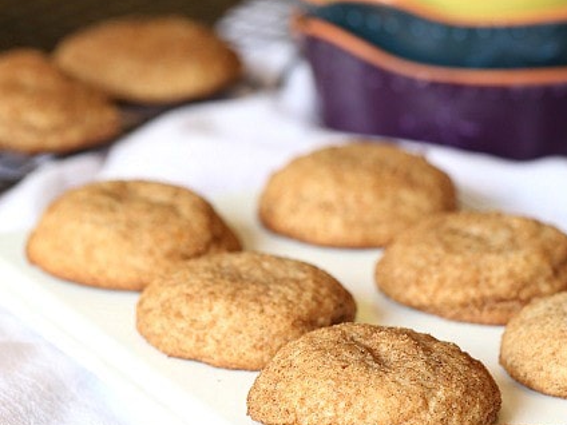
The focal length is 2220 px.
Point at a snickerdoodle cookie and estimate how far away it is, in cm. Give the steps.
Position in the image: (371, 392)
Edges: (250, 394), (496, 386)
Size in pixels = sqrt((496 - 250)^2 + (394 - 386)^2) = 246 px
Real size: about 7.2 cm
Distance from the camera = focal length * real size / size in pixels = 2220 * 7.2 / 246 = 65.0 cm
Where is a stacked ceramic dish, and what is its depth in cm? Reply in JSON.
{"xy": [499, 15], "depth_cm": 84.8}
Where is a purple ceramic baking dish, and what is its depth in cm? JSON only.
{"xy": [495, 98], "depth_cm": 85.9}
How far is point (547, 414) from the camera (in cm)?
66.6
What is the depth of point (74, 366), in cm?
70.6
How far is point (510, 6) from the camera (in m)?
0.847
